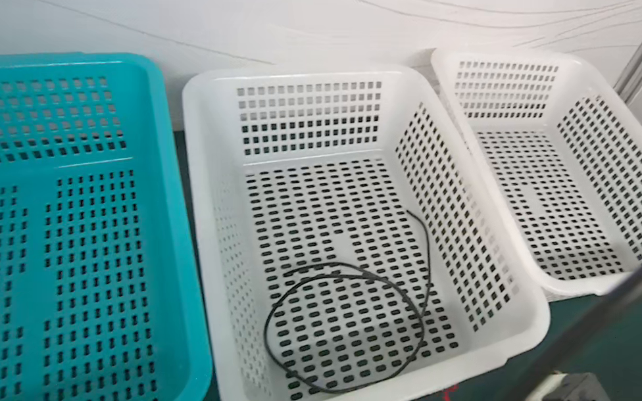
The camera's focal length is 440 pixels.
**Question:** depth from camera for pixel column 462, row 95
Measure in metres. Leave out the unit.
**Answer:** 0.594

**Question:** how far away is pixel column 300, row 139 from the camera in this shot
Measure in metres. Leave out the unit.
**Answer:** 0.553

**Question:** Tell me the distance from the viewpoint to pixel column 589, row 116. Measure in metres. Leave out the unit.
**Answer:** 0.571

